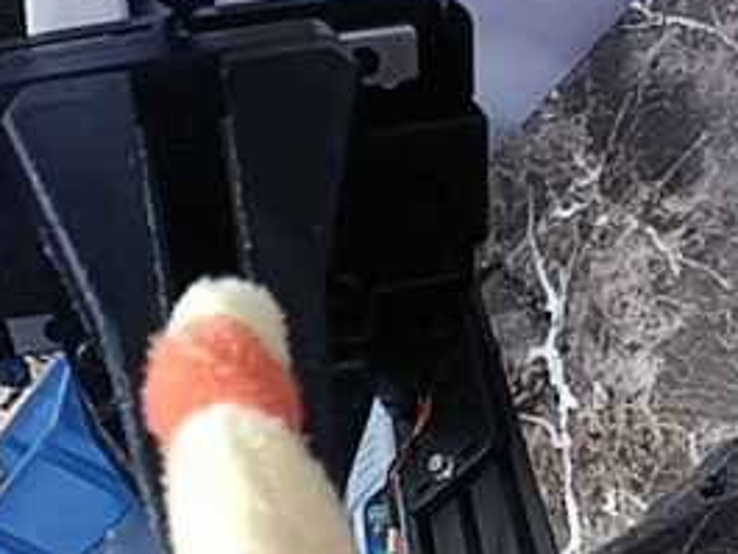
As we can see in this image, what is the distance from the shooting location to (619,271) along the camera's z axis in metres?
0.478

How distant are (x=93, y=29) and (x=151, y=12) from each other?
0.011 metres

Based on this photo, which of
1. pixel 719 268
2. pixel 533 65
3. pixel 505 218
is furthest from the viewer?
pixel 533 65

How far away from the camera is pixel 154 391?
0.256 feet

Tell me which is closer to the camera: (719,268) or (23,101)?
(23,101)

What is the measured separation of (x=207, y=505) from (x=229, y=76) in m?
0.082

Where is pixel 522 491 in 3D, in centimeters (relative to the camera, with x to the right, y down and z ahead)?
(7.3, 10.3, 44.6)

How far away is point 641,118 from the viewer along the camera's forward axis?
535 millimetres

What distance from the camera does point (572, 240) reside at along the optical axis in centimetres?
52.8

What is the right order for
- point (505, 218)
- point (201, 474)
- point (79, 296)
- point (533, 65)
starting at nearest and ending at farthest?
1. point (201, 474)
2. point (79, 296)
3. point (505, 218)
4. point (533, 65)

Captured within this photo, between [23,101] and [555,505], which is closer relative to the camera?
[23,101]

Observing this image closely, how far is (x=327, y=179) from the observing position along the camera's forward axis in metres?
0.123

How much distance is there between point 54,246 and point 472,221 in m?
0.078

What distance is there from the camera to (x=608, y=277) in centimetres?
48.4

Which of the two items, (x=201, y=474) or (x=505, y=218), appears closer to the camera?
(x=201, y=474)

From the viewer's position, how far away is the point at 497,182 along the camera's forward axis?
0.646 meters

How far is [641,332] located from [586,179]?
142mm

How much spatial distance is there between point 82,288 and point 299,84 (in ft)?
0.141

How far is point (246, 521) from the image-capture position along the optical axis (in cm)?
6.2

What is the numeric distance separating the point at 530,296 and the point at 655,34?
7.42 inches

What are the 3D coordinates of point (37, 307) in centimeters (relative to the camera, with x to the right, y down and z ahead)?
(-5.9, 0.6, 16.3)

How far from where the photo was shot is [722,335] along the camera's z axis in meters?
0.390

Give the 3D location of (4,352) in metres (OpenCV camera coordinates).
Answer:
(-0.071, 0.016, 0.177)
